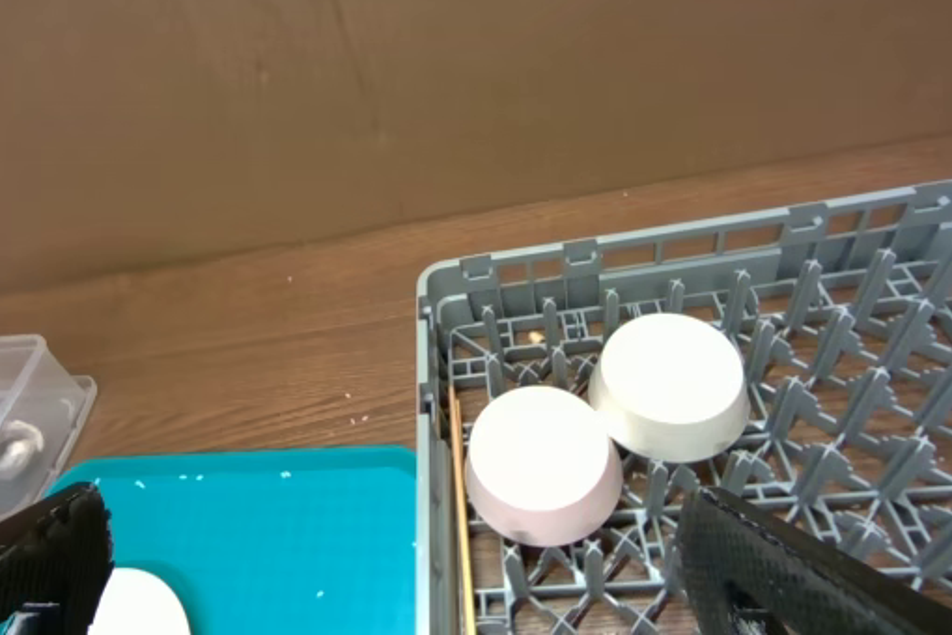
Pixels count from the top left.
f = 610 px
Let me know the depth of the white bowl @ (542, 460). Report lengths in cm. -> 42.4 centimeters
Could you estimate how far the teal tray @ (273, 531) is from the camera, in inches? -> 21.3 inches
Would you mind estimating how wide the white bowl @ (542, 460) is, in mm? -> 107 millimeters
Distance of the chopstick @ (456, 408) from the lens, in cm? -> 55.7 centimeters
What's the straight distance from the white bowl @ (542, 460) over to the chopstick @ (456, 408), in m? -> 0.141 meters
